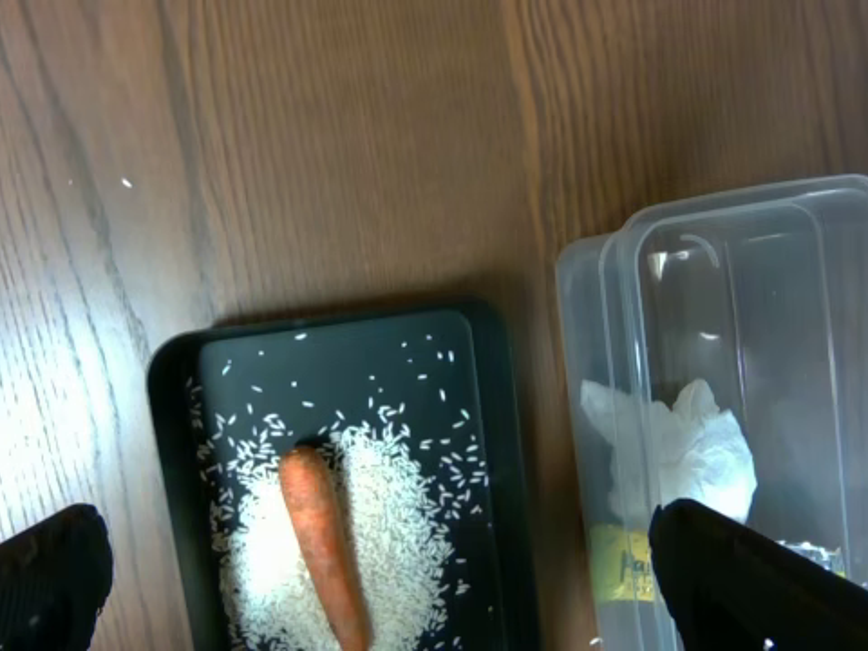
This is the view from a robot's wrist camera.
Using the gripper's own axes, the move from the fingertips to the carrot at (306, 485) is 37 mm left, 145 mm down and 177 mm forward.
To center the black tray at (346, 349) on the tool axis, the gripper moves 17 mm left and 89 mm down.
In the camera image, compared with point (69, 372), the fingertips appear lower.
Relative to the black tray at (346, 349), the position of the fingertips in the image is lower.
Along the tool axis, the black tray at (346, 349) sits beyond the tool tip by 227 mm.
